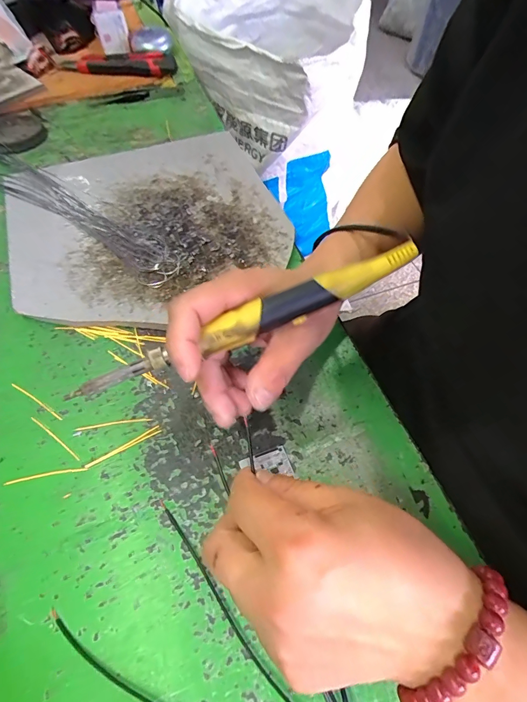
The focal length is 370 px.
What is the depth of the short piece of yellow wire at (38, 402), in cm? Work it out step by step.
Edge pixels: (12, 383), (62, 419)
Real size ~ 4.6 cm
Size in the image = sqrt((62 - 12)**2 + (419 - 383)**2) = 62 px
Depth = focal length * real size / size in the image = 370 * 4.6 / 62 = 27.5 cm
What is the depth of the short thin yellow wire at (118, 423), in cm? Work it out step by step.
Edge pixels: (74, 429), (151, 419)
Real size ~ 5.5 cm
Size in the image = sqrt((151 - 74)**2 + (429 - 419)**2) = 78 px
Depth = focal length * real size / size in the image = 370 * 5.5 / 78 = 26.1 cm
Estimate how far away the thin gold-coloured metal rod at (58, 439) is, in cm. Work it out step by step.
Edge pixels: (32, 417), (80, 460)
Real size ~ 4.5 cm
Size in the image = sqrt((80 - 32)**2 + (460 - 417)**2) = 64 px
Depth = focal length * real size / size in the image = 370 * 4.5 / 64 = 26.0 cm
